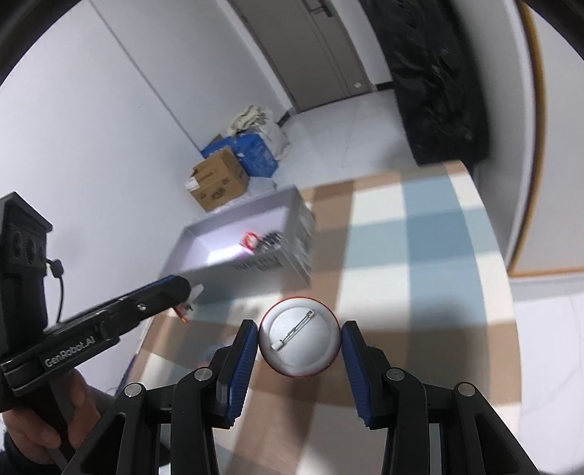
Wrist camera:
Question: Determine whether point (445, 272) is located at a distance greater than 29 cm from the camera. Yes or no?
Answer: no

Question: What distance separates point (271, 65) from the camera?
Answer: It's about 204.5 cm away.

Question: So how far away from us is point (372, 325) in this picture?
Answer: 17.8 cm or so.

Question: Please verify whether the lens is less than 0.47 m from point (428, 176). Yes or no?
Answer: yes

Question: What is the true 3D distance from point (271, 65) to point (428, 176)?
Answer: The distance is about 247.9 cm.

